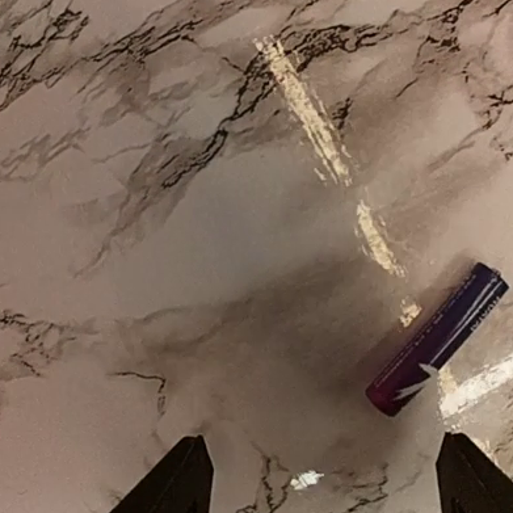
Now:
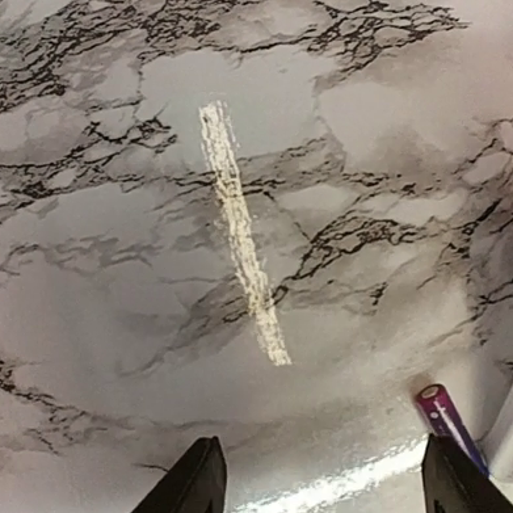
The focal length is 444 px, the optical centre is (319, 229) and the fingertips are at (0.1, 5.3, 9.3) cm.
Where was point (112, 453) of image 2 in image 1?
[85, 364]
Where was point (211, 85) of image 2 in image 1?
out of view
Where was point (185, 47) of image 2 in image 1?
out of view
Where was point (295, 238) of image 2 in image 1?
[226, 73]
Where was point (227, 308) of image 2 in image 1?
[165, 172]
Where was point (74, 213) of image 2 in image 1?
[11, 125]
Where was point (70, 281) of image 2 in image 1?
[17, 191]
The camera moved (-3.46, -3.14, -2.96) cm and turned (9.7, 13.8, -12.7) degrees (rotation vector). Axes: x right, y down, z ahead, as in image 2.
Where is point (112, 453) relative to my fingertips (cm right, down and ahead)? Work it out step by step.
Same point in image 1: (85, 364)
Lens distortion: significant, but it mostly cancels in the depth
Corrected for the turn = (85, 364) rotated by (-9.7, -13.8, 12.7) degrees = (-141, 403)
Parallax in x = -141 - 112 = -253 px
Pixels from centre = -141 - 319 = -460 px
Depth = (focal length * move right - pixels from centre * move ahead) / parallax = (444 * (-3.46) - (-460) * (-2.96)) / (-253) = (-1536.24 - 1361.6) / (-253) = -2897.84 / (-253) = 11.5 cm
Right of the camera: about -6.4 cm
Down from the camera: about 6.9 cm
From the fingertips = (right, down, depth) - fingertips = (-6.4, 6.9, 11.5) - (0.1, 5.3, 9.3) = (-6.5, 1.6, 2.2) cm
Is that point where the fingertips would close? no
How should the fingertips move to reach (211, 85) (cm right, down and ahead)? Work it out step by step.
Same point in image 1: out of view, so can't triangulate
Estimated depth: about 13.3 cm
Right of the camera: about -3.4 cm
Down from the camera: about -4.6 cm
From the fingertips = (right, down, depth) - fingertips = (-3.4, -4.6, 13.3) - (0.1, 5.3, 9.3) = (-3.5, -9.9, 4.0) cm
Is that point where the fingertips would close? no
